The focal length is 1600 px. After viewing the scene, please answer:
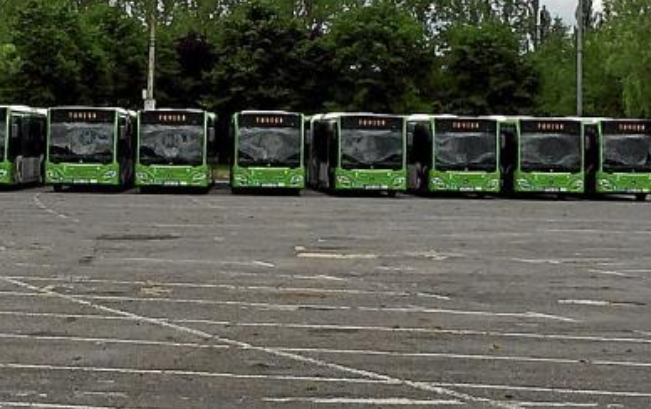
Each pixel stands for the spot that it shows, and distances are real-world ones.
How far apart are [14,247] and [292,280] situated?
722 centimetres

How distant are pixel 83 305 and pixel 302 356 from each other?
451cm

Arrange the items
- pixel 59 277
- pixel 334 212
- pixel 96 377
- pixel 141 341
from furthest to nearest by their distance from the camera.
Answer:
pixel 334 212
pixel 59 277
pixel 141 341
pixel 96 377

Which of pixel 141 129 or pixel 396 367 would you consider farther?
pixel 141 129

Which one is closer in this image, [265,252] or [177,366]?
[177,366]

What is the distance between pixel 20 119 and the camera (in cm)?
5309

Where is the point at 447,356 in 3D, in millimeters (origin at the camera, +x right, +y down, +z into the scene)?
(1049, 1312, 13885)

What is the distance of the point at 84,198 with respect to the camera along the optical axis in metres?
46.7

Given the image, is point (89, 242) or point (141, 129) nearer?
point (89, 242)

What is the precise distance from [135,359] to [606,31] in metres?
62.6

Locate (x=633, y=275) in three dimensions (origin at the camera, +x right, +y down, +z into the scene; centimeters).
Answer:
(439, 102, 2306)

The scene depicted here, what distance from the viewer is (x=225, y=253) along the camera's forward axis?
2561cm

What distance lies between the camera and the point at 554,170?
54344mm

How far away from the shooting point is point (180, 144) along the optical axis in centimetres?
5245

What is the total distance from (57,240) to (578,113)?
145 feet

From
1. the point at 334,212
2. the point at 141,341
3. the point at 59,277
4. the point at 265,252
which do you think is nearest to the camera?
the point at 141,341

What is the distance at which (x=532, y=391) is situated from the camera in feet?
39.4

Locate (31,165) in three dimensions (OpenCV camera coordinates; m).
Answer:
(-10.40, -1.39, 55.92)

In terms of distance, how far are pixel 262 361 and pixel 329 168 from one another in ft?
135

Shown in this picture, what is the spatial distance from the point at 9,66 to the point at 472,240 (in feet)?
169

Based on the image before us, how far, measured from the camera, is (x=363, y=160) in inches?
2085

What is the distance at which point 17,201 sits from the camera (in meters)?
43.6

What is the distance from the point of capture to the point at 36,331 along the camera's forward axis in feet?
49.5
